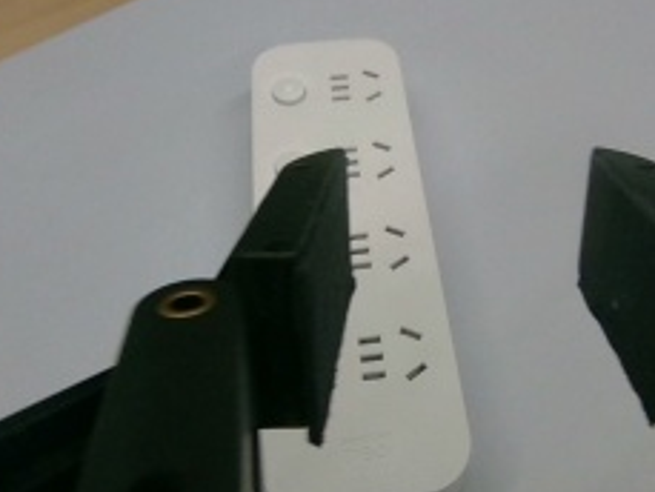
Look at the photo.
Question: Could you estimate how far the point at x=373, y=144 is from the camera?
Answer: 10.3 inches

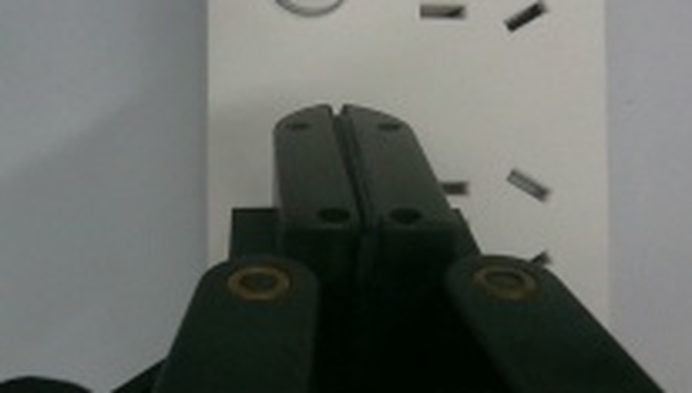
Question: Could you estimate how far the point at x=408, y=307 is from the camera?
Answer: 3.2 inches

